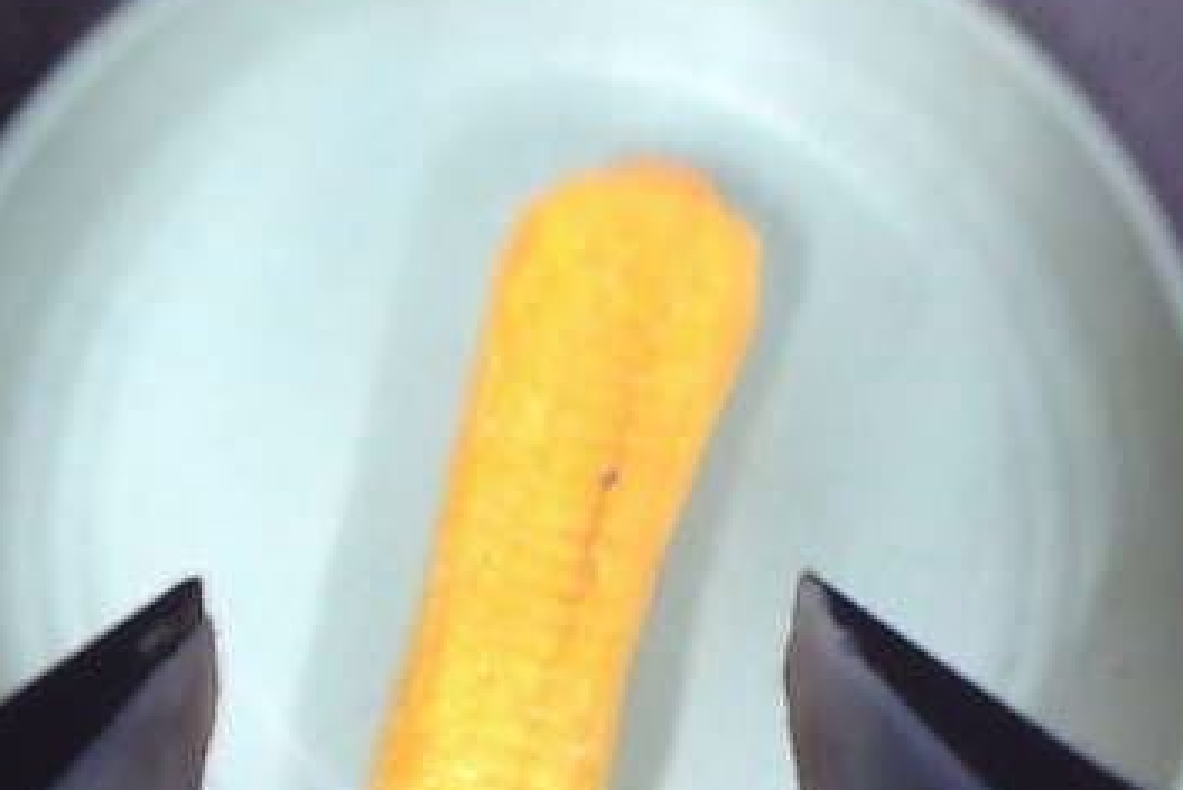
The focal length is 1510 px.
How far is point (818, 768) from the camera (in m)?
0.121
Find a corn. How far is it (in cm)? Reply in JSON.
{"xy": [630, 270], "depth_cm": 21.5}
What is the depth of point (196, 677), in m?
0.117
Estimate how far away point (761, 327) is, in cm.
25.0
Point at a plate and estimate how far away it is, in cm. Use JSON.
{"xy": [189, 344], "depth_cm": 25.4}
